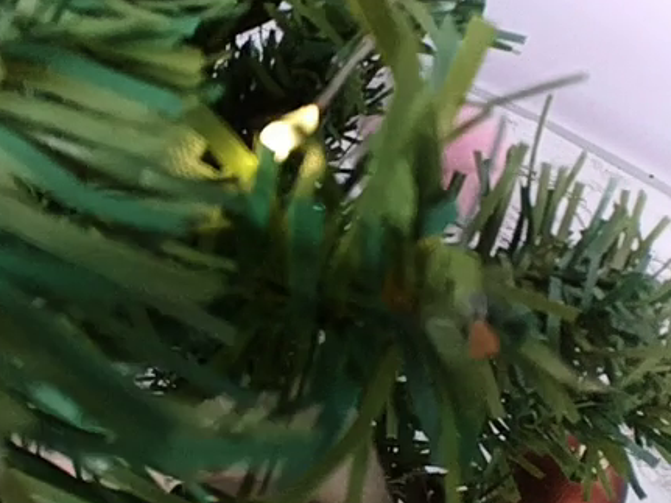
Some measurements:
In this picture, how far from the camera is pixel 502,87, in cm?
52.3
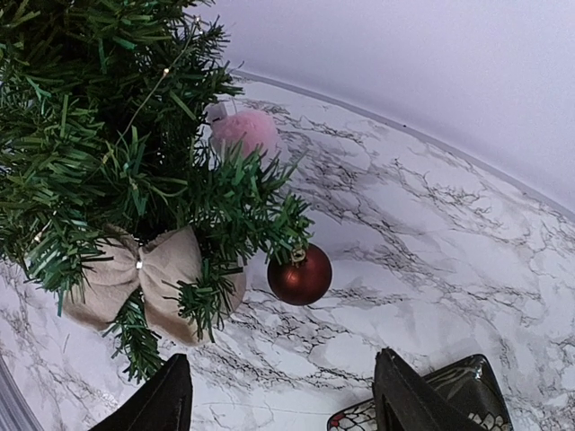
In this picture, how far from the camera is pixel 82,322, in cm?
15.9
